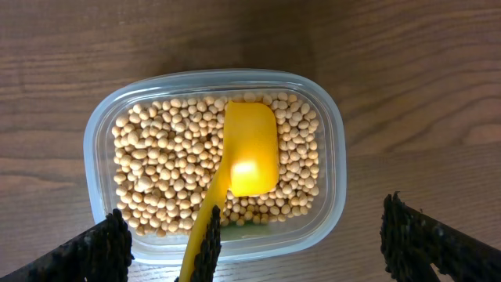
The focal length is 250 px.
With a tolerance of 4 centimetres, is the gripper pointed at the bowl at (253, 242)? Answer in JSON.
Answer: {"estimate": false}
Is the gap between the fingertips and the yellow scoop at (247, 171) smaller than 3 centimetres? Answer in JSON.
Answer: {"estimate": false}
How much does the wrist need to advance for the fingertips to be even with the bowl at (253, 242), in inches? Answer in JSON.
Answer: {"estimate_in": 2.1}
